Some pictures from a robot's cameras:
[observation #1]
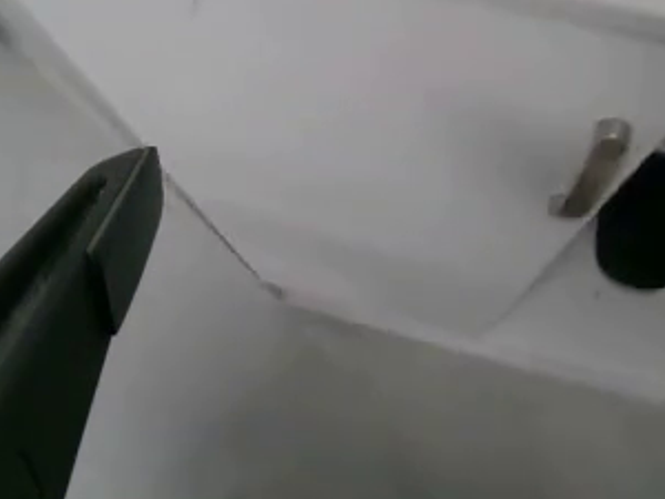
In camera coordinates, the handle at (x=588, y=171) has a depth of 11.3 in.
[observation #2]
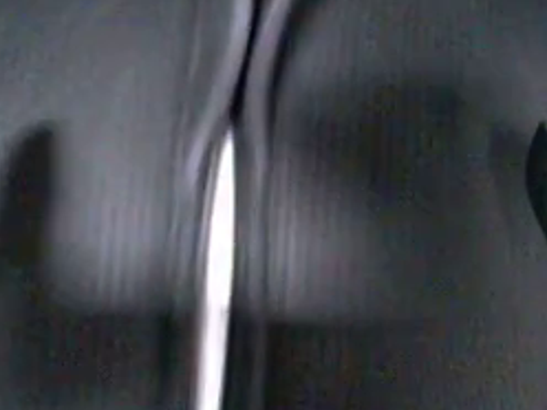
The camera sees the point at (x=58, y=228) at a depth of 5.2 in.
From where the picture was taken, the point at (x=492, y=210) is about 5.5 in away.
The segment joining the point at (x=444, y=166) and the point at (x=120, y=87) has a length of 2.5 in.
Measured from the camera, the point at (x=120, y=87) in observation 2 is 5.5 in away.
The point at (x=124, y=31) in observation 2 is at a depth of 5.5 in.
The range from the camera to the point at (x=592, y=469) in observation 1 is 38.2 in.
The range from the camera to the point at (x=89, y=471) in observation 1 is 40.4 in.
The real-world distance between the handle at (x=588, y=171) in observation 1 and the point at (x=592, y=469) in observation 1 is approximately 31.4 in.
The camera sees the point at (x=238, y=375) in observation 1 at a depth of 40.7 in.
